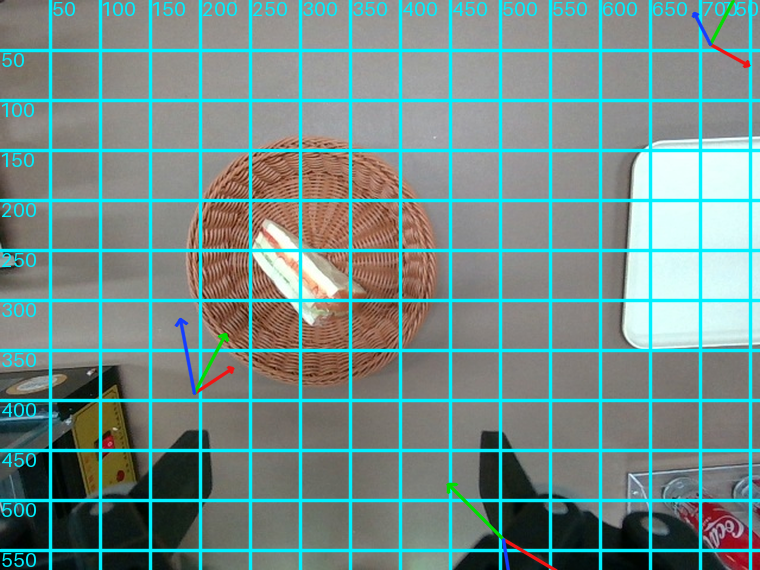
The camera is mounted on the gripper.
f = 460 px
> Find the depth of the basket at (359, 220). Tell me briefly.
567 mm.
